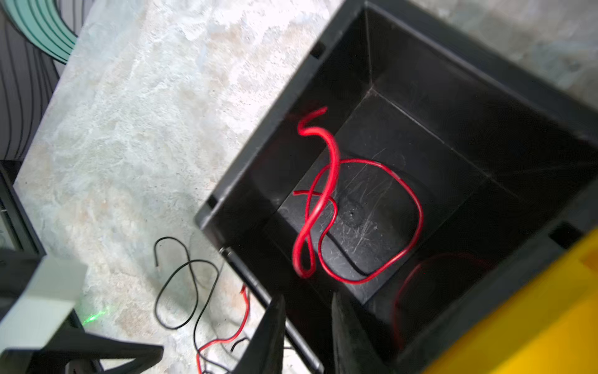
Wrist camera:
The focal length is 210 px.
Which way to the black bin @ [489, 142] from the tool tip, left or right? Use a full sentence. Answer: With respect to the fingers, the black bin @ [489, 142] is located on the right.
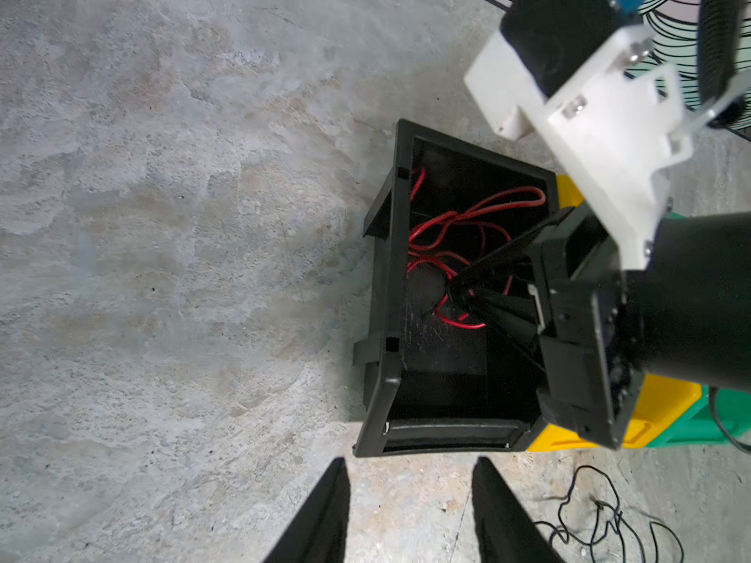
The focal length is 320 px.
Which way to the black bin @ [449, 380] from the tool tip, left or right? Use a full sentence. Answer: With respect to the fingers, the black bin @ [449, 380] is located on the right.
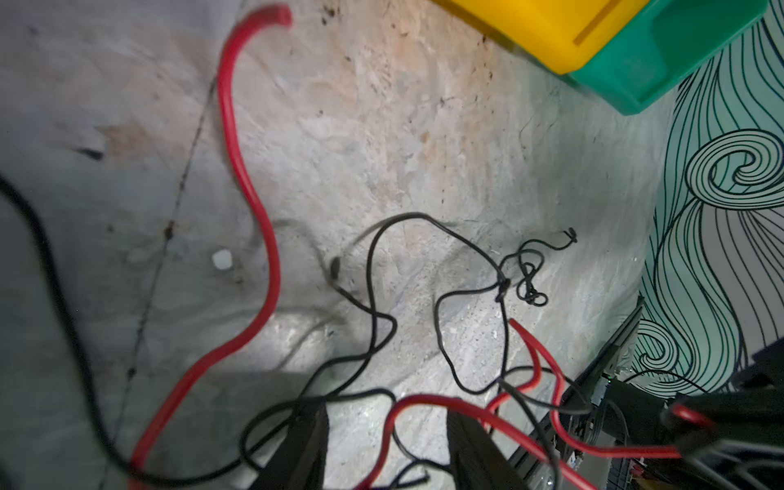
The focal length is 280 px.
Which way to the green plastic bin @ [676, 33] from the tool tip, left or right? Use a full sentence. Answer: With respect to the fingers, the green plastic bin @ [676, 33] is located on the right.
